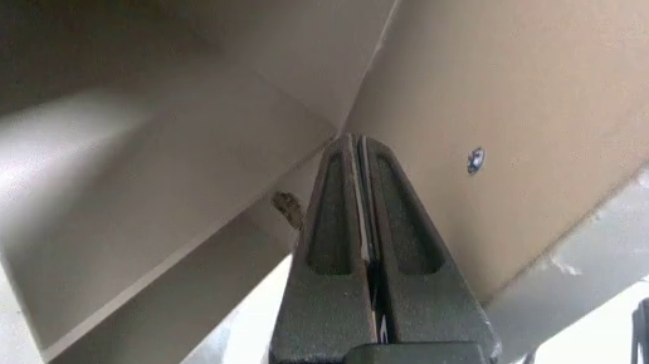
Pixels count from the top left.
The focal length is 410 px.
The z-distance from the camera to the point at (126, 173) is 39 centimeters.
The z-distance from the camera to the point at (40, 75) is 45 centimeters.
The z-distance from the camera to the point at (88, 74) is 47 centimeters.
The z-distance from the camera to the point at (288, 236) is 67 centimeters.
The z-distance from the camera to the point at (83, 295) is 30 centimeters.
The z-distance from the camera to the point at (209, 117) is 48 centimeters.
